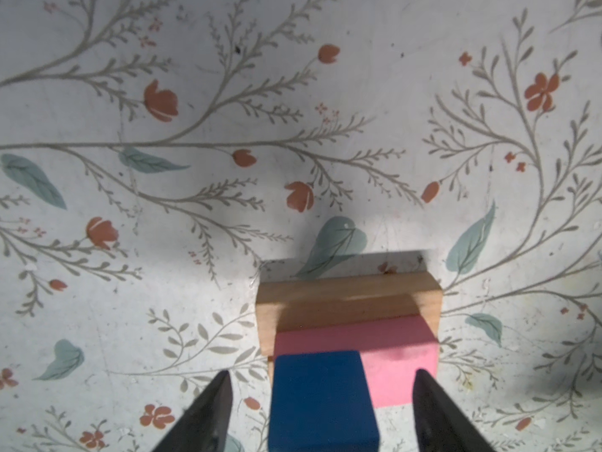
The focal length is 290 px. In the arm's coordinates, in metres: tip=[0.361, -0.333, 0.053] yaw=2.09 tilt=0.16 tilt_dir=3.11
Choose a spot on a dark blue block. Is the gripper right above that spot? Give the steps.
Dark blue block: pixel (325, 438)
Where the gripper would land: (319, 389)
Error right in the picture ≈ 0.000 m
Error up in the picture ≈ 0.006 m (measured in the arm's xy plane; from this camera angle, the point appears below the landing spot)
Picture right, in the arm's axes = (cos(yaw), sin(yaw)) = (cos(2.09), sin(2.09)) = (-0.496, 0.868)
Picture up, in the arm's axes = (-sin(yaw), cos(yaw)) = (-0.868, -0.496)
Move = error right * picture right + error up * picture up = 0.000 * (-0.496, 0.868) + 0.006 * (-0.868, -0.496) = (-0.005, -0.003) m
New position = tip + move = (0.361, -0.333) + (-0.005, -0.003) = (0.356, -0.336) m
Length of the move = sqrt((-0.005)^2 + (-0.003)^2) = 0.006 m
Lined up (within 0.02 m)? 0.006 < 0.02, so yes
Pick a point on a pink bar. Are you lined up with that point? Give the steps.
Pink bar: pixel (398, 346)
Where the gripper would land: (319, 389)
Error right in the picture ≈ 0.030 m
Error up in the picture ≈ 0.006 m
Picture right, in the arm's axes = (cos(yaw), sin(yaw)) = (cos(2.09), sin(2.09)) = (-0.496, 0.868)
Picture up, in the arm's axes = (-sin(yaw), cos(yaw)) = (-0.868, -0.496)
Move = error right * picture right + error up * picture up = 0.030 * (-0.496, 0.868) + 0.006 * (-0.868, -0.496) = (-0.020, 0.023) m
New position = tip + move = (0.361, -0.333) + (-0.020, 0.023) = (0.341, -0.310) m
Length of the move = sqrt((-0.020)^2 + 0.023^2) = 0.030 m
Lined up (within 0.02 m)? 0.030 >= 0.02, so no
